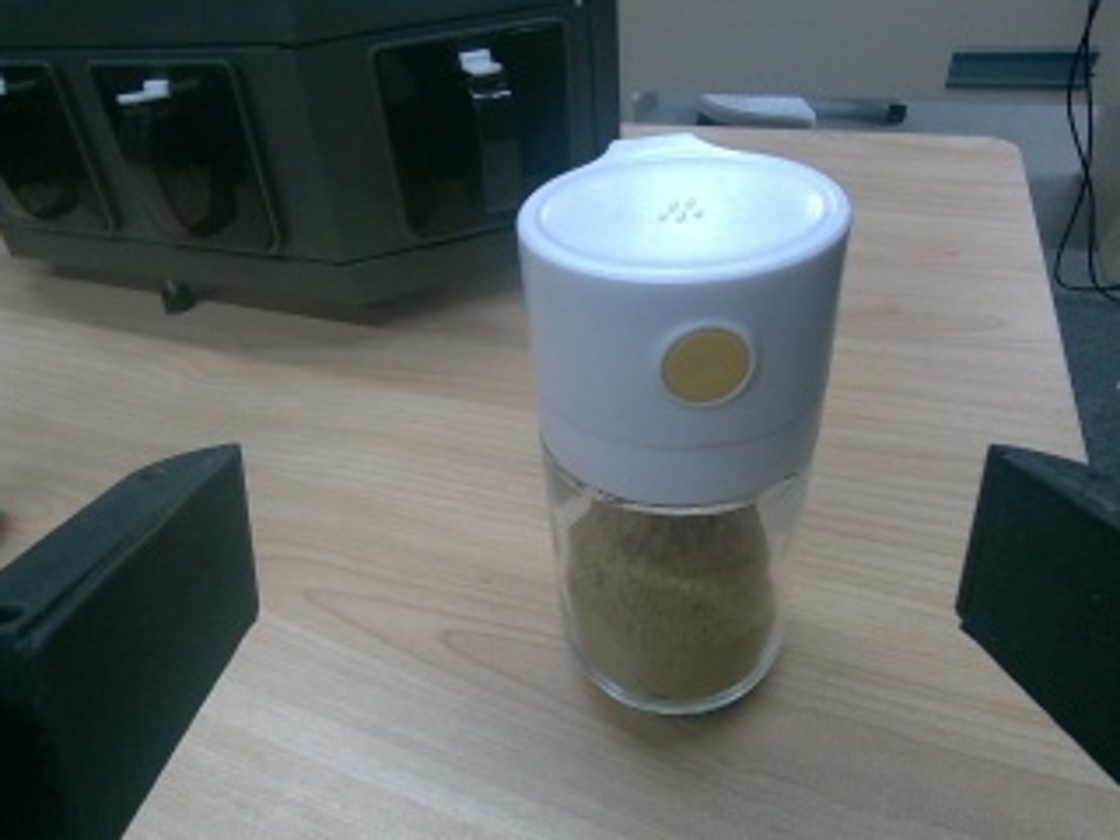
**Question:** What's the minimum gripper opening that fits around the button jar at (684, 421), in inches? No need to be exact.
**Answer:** 2in

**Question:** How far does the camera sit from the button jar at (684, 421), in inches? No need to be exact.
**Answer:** 6in

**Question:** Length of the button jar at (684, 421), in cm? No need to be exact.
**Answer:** 14cm

